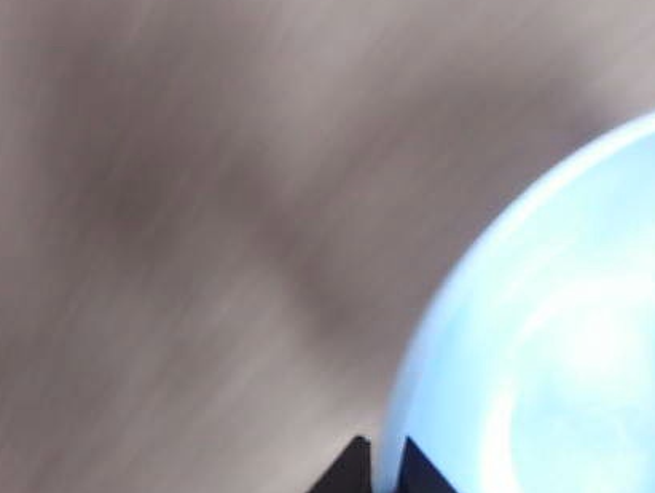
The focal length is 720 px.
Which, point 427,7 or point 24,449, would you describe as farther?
point 427,7

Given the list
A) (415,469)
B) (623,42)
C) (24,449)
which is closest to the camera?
(415,469)

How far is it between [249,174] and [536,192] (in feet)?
0.51

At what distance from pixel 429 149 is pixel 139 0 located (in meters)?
0.11

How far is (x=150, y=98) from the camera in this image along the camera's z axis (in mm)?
251

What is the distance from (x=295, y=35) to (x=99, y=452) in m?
0.15

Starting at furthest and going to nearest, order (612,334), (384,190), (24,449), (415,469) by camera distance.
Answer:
1. (384,190)
2. (24,449)
3. (612,334)
4. (415,469)

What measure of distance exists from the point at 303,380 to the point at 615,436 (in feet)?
0.36

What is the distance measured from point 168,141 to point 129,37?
0.04m

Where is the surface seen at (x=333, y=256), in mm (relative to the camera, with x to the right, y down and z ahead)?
(2, 3, 249)

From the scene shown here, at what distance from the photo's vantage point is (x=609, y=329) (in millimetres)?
152

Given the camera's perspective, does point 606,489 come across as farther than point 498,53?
No

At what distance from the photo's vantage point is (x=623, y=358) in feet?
0.50

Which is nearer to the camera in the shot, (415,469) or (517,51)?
(415,469)

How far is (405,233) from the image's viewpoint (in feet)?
0.83

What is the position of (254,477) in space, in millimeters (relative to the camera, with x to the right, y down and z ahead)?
(-23, 74, 231)

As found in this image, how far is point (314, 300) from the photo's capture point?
0.24m

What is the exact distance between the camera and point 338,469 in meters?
0.11

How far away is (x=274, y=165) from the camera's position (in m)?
0.25

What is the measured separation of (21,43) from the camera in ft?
0.81

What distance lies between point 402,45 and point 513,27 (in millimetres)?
45

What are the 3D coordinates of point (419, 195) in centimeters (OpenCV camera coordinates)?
(3.3, -1.8, 25.8)

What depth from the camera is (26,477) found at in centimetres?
22.2
